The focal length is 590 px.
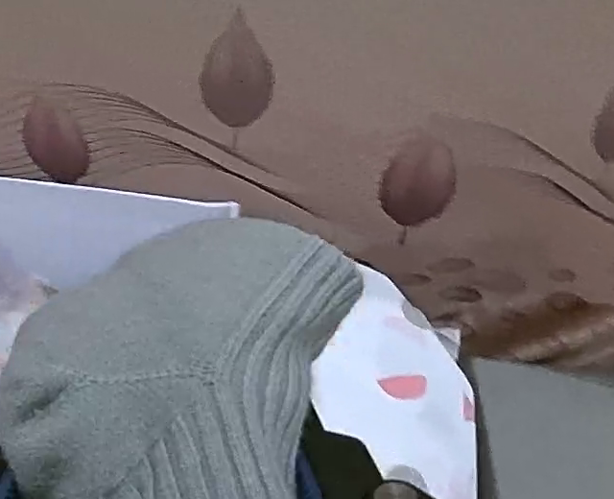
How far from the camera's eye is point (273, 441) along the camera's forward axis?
0.288ft

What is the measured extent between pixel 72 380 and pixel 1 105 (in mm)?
411

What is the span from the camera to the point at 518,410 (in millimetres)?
441

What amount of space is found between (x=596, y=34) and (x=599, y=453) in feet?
1.006

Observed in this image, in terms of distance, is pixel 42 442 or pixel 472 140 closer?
pixel 42 442

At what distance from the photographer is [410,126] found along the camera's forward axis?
16.36 inches

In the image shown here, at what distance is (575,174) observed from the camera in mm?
423

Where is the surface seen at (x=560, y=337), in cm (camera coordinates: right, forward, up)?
(22.5, 47.9, -7.6)

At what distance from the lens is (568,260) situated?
484 mm

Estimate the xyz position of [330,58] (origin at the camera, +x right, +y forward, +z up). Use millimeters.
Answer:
(20, 388, 128)

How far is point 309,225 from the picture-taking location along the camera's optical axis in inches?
19.50

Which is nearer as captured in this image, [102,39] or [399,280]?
[102,39]

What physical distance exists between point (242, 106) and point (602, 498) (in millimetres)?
401

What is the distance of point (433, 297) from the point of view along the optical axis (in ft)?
1.790

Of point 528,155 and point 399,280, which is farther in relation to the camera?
point 399,280

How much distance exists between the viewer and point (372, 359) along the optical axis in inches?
16.15

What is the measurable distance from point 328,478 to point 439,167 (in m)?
0.375

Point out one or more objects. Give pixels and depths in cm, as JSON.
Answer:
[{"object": "white box", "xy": [71, 216], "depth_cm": 32.8}, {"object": "spotted cloth", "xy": [397, 379], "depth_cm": 40.0}]
